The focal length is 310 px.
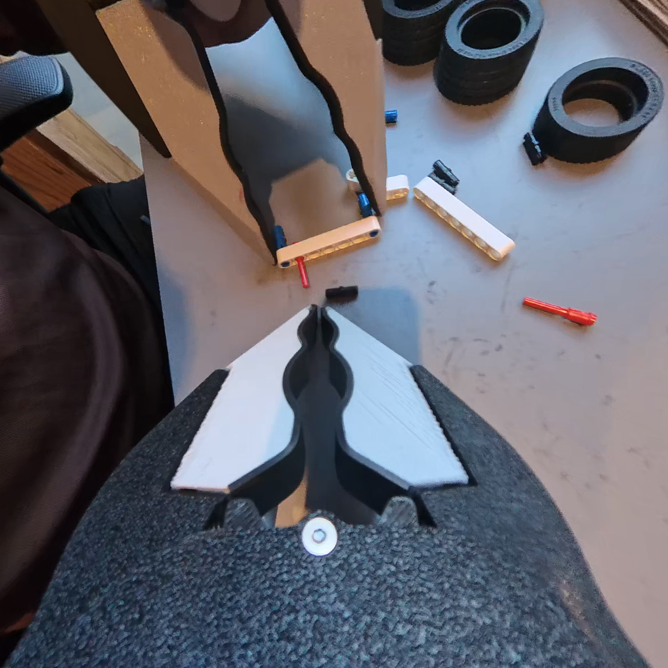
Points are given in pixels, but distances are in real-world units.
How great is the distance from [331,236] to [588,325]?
0.118 m

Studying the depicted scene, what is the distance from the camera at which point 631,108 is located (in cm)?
14.3

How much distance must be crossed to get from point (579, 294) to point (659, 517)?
0.281 ft

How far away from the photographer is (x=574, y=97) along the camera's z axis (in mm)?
154

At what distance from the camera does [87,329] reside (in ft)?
0.715

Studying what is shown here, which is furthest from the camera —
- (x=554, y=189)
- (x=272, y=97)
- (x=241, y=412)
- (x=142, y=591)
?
(x=272, y=97)

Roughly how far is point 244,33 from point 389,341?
0.514 ft

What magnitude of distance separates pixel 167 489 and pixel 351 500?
93 millimetres

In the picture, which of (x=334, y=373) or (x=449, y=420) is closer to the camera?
(x=449, y=420)

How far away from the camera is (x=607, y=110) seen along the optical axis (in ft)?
0.499

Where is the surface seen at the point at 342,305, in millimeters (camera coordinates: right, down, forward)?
(4, -14, 155)

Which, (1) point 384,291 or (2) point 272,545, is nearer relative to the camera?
(2) point 272,545

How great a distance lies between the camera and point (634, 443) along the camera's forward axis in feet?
0.390

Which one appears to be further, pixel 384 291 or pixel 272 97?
pixel 272 97

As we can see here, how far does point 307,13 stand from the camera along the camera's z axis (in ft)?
0.338

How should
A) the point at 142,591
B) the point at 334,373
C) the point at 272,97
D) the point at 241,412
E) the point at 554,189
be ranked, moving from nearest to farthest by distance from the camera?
the point at 142,591
the point at 241,412
the point at 334,373
the point at 554,189
the point at 272,97

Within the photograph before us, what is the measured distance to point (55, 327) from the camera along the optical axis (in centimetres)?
19.9

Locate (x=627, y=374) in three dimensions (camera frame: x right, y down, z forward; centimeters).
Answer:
(11.5, 1.6, 12.5)

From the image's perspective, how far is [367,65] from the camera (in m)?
0.115

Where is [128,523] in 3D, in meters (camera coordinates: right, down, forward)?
(-0.038, 0.035, 0.054)

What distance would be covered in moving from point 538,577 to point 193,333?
167mm

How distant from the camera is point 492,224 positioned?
0.492 ft
